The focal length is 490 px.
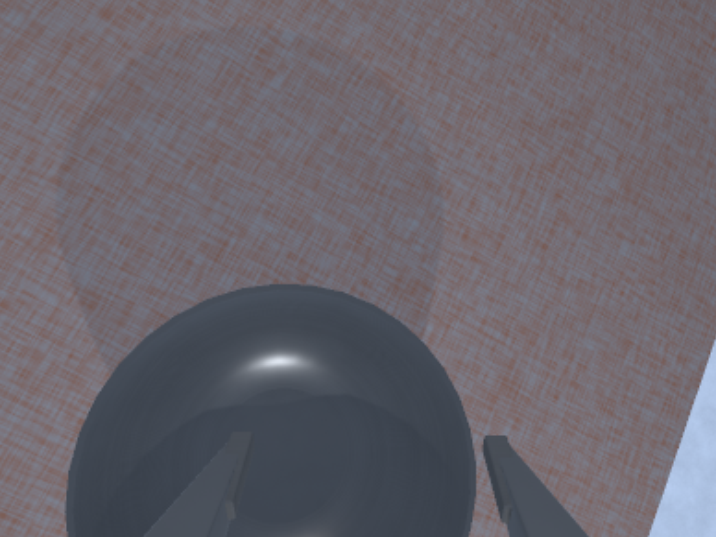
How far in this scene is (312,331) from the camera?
0.863 feet

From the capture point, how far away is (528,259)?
1.062 feet

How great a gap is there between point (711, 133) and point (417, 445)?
319 mm

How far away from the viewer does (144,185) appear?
28.5 cm

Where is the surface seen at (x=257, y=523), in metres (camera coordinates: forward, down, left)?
(0.264, 0.140, 0.055)

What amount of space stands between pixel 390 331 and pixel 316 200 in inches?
4.06

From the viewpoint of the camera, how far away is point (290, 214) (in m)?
0.298

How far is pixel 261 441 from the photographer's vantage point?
27.1 centimetres

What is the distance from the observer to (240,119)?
0.302 meters

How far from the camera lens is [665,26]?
0.374 metres

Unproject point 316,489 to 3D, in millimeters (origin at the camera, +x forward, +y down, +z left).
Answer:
(273, 125, 24)

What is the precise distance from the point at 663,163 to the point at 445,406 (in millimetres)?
253

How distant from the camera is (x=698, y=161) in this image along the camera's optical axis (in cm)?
36.1
